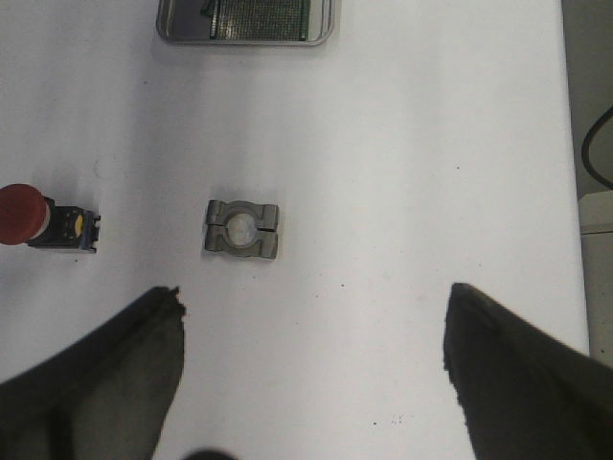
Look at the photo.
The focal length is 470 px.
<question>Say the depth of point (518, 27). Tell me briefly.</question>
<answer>Looks like 15 inches.</answer>
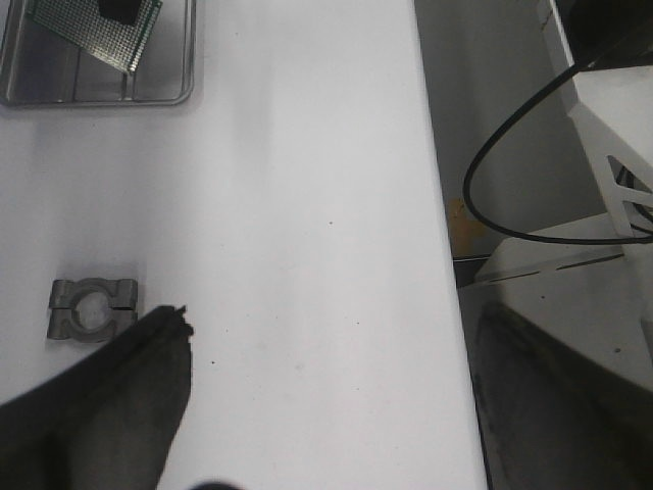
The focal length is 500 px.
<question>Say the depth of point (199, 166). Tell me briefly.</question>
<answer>Looks like 14 inches.</answer>
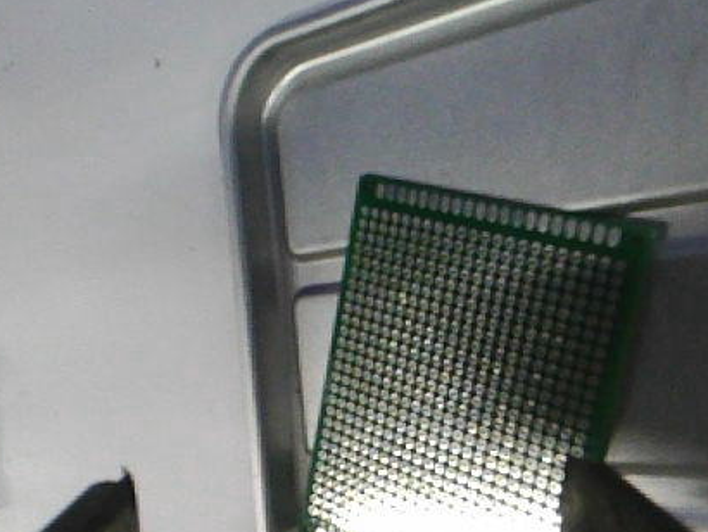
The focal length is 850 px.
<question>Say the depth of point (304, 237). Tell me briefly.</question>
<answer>Looks like 7 inches.</answer>
